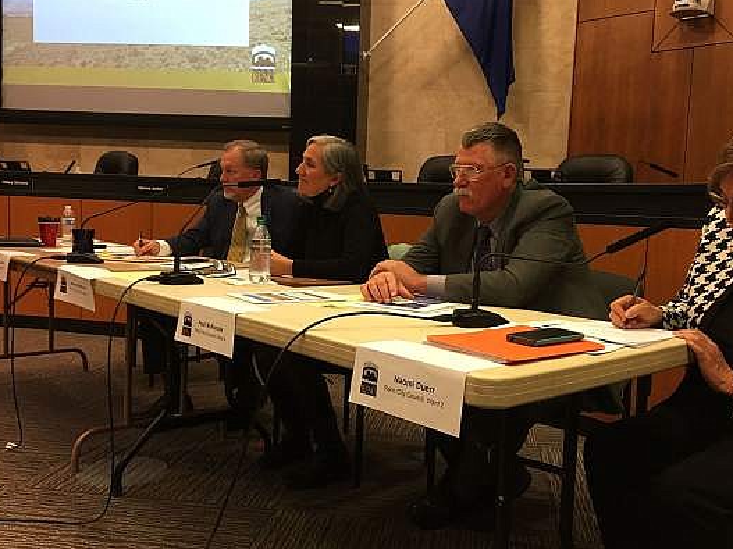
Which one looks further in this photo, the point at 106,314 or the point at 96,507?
the point at 106,314

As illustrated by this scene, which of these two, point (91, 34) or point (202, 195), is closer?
point (202, 195)

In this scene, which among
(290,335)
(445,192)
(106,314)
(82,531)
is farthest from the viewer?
(106,314)

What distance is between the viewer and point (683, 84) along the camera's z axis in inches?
205

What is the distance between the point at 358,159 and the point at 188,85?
3809 millimetres

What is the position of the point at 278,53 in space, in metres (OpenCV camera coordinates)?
(-0.64, -1.63, 5.99)

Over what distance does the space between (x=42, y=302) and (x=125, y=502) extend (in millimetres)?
2814

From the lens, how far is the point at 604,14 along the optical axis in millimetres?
5582

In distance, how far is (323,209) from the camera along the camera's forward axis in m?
2.73

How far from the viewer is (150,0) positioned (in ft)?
20.0

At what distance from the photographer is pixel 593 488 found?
5.40 ft

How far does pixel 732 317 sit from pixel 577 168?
2695 mm

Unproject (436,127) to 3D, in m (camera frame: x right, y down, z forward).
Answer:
(0.53, -1.12, 6.17)

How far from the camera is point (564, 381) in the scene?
1174 mm

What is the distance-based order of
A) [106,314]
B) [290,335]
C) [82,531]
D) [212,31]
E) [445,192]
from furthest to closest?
[212,31], [106,314], [445,192], [82,531], [290,335]

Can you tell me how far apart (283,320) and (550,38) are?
495 centimetres

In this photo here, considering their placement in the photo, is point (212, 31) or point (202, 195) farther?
point (212, 31)

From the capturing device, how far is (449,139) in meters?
6.16

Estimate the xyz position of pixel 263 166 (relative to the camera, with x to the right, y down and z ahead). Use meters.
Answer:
(-0.39, -0.41, 3.06)

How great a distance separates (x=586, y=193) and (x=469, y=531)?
165 centimetres

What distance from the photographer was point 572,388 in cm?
119

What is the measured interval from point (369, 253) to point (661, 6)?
12.2 feet

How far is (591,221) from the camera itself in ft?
10.8
